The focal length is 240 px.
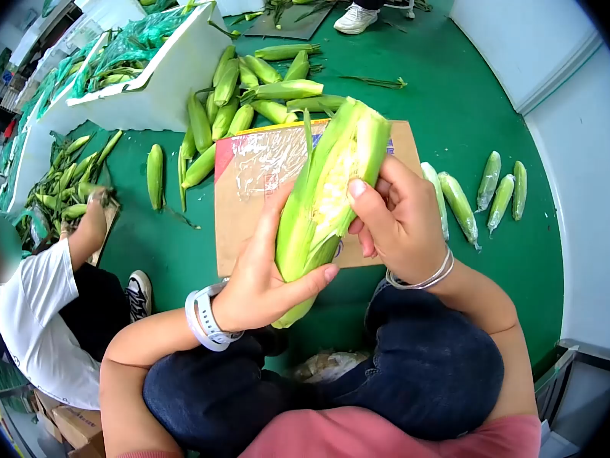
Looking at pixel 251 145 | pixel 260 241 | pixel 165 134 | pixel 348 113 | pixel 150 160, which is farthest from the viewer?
pixel 165 134

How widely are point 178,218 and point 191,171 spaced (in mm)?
157

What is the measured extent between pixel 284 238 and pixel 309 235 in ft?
0.079

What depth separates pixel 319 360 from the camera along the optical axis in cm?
52.2

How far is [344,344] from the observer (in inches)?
22.90

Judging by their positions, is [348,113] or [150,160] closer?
[348,113]

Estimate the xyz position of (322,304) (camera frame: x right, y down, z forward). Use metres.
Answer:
(0.047, 0.198, 0.591)

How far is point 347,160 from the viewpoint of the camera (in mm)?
161

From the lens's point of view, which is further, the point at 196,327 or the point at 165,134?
the point at 165,134

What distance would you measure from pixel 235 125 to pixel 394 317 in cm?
65.3

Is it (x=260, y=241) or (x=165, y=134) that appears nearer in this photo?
(x=260, y=241)

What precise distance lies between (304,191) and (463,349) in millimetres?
198

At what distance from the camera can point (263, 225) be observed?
19.0 centimetres

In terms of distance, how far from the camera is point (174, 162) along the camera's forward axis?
69.2cm

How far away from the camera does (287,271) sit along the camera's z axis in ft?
0.641

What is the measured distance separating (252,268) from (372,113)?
0.492 ft

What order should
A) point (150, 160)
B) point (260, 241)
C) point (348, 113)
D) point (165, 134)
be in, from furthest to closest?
point (165, 134), point (150, 160), point (260, 241), point (348, 113)

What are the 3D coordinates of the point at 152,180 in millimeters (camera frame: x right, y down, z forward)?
(-496, -160, 637)

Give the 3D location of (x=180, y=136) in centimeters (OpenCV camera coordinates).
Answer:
(-44.0, -32.7, 70.0)

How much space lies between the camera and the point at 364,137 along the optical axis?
15.5 cm

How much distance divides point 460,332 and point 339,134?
0.213 m

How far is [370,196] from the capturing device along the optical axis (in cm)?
15.3

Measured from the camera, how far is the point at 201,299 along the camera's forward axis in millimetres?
203
